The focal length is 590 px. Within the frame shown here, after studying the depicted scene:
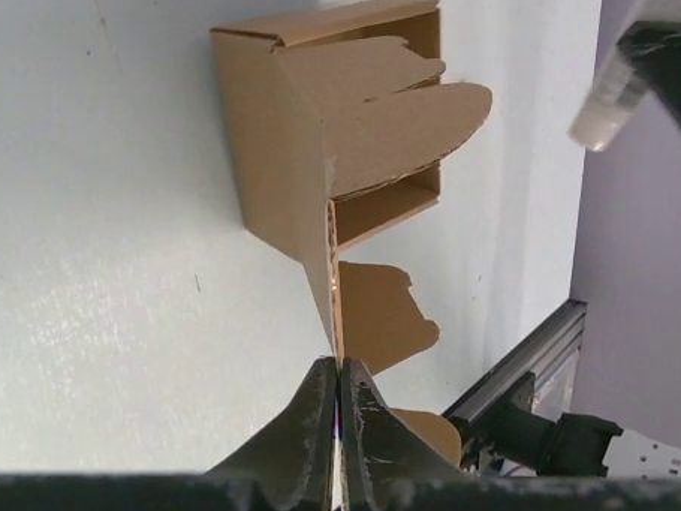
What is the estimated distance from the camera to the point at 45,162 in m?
0.248

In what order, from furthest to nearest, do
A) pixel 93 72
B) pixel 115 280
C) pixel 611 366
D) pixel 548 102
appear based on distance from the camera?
pixel 611 366, pixel 548 102, pixel 115 280, pixel 93 72

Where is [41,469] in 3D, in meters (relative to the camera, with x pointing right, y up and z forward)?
(-0.140, -0.100, 0.268)

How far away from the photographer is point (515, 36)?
1.831ft

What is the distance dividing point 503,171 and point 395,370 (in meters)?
0.235

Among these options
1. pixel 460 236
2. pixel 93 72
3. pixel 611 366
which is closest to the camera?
pixel 93 72

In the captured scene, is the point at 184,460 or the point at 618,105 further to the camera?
the point at 184,460

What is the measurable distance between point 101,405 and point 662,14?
1.022ft

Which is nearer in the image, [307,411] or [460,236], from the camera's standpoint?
[307,411]

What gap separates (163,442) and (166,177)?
0.478ft

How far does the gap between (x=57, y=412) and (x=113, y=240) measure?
0.084 metres

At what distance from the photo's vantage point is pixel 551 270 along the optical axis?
761 mm

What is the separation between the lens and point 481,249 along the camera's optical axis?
590 millimetres

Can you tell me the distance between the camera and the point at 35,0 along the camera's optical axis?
0.769 feet

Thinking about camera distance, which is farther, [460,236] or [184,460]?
[460,236]

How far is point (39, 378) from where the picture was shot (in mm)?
261

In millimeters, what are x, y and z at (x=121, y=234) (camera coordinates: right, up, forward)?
(-104, 10, 281)

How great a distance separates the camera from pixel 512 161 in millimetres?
607

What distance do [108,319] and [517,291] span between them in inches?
20.33

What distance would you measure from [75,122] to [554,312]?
73.5cm

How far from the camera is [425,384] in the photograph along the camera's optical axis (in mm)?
557

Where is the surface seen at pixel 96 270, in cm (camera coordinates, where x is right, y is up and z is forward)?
(-11.4, -0.7, 27.5)

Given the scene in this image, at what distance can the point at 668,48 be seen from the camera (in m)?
0.242
